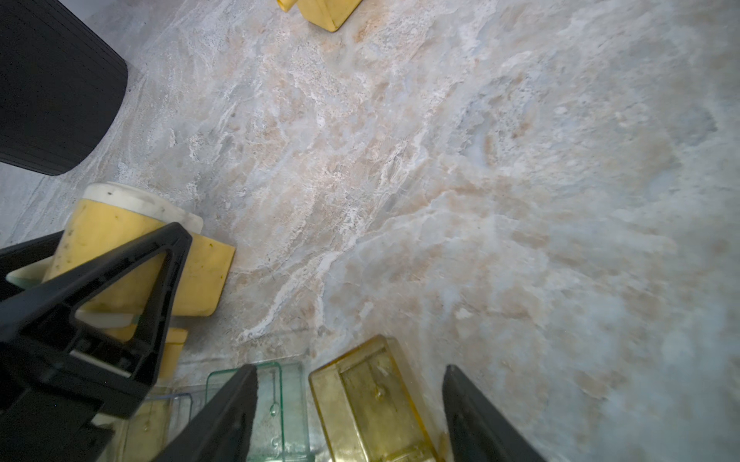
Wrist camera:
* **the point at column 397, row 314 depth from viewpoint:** 15.0 cm
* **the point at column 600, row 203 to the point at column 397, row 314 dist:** 11.8 cm
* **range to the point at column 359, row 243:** 17.0 cm
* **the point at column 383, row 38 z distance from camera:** 21.2 cm
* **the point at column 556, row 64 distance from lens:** 15.8 cm
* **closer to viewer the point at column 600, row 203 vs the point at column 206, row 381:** the point at column 600, row 203
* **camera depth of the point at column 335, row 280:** 16.9 cm
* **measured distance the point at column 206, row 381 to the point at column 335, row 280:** 11.4 cm
